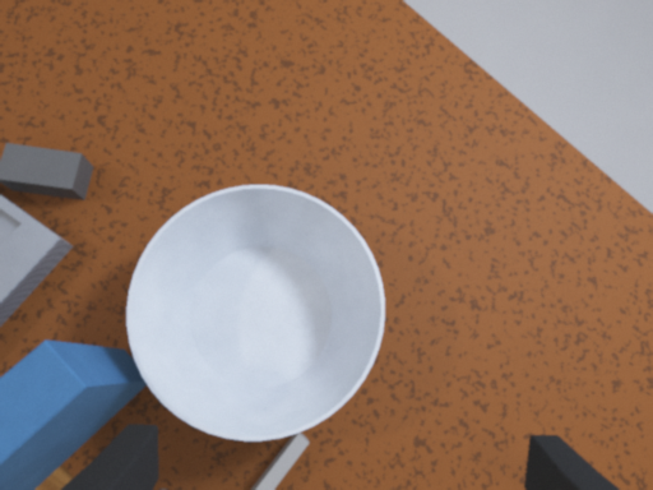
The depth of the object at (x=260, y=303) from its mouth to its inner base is 5.2 centimetres.
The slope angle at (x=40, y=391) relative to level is 0 degrees.
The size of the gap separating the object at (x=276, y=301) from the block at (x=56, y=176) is 8.3 centimetres.
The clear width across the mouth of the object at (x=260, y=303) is 13.2 centimetres.
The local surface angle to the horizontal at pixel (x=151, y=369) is 76 degrees.
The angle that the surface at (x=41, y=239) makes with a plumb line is 90 degrees.
